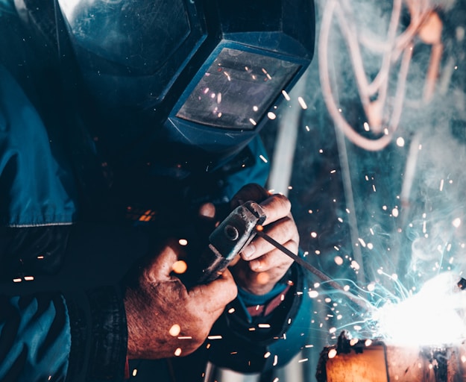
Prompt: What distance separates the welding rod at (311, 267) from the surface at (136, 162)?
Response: 30.3 cm

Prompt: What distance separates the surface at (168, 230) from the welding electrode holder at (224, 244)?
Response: 24.0 cm

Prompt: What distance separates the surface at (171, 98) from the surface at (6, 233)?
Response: 29.0 cm

